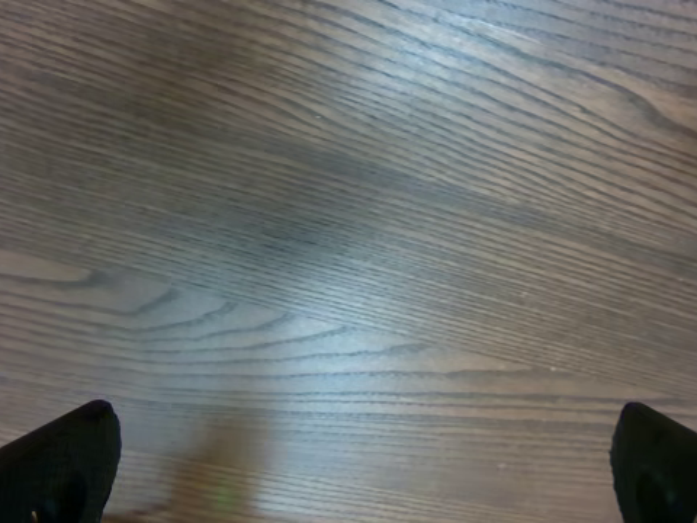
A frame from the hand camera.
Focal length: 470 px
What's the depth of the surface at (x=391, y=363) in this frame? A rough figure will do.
Close to 28 centimetres.

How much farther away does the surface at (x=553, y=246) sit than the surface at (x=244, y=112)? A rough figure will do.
Estimated 4 centimetres.

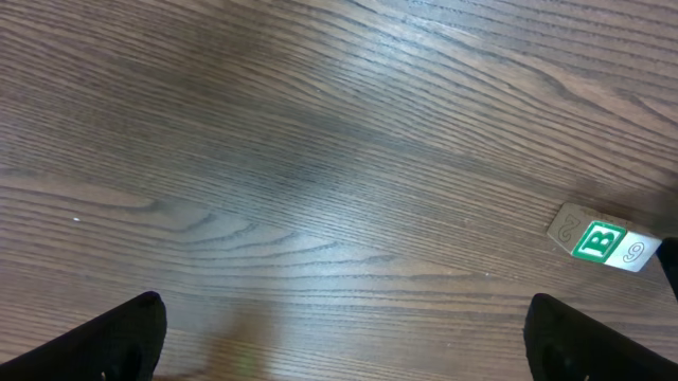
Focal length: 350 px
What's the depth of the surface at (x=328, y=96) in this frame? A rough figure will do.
Close to 22 centimetres.

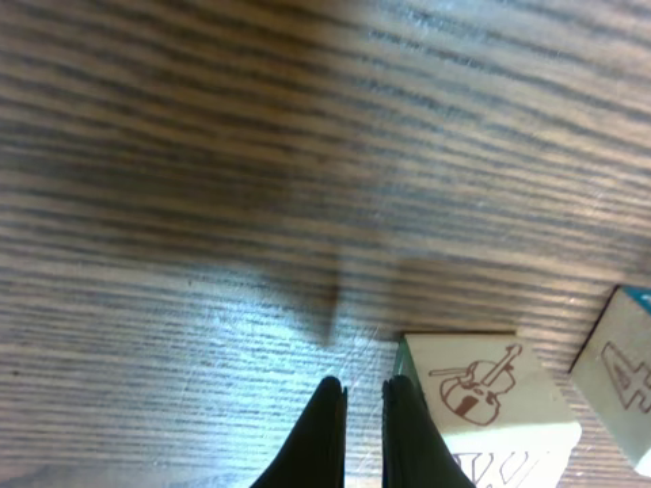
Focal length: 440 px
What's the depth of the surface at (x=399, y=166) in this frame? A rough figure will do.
Close to 8 centimetres.

